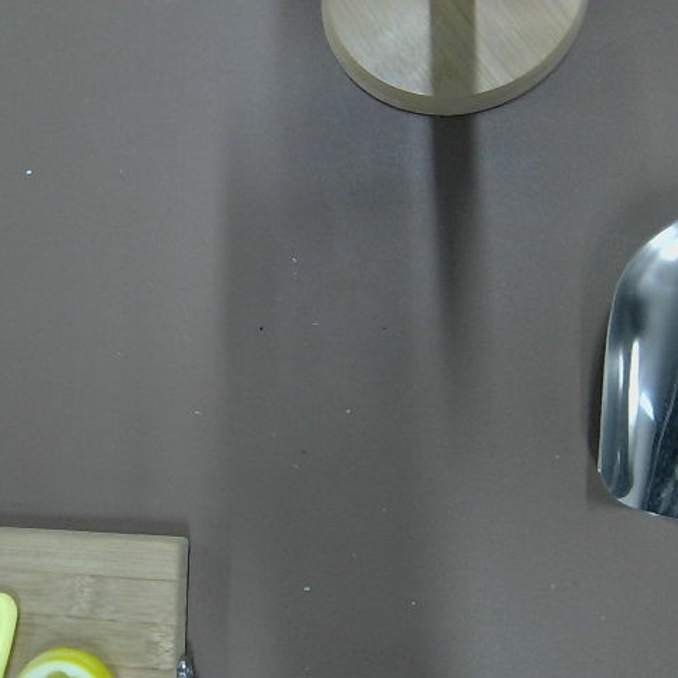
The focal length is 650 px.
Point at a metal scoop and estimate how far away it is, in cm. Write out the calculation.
Location: (671, 413)
Endpoints: (669, 226), (669, 516)
Apparent size = 516 − 226 = 290 px
Actual size ≈ 13.8 cm
Distance from the camera = focal length × actual size / apparent size = 650 × 13.8 / 290 = 30.9 cm
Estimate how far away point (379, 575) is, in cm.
34.4
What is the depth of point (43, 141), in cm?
41.7
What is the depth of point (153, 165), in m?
0.401
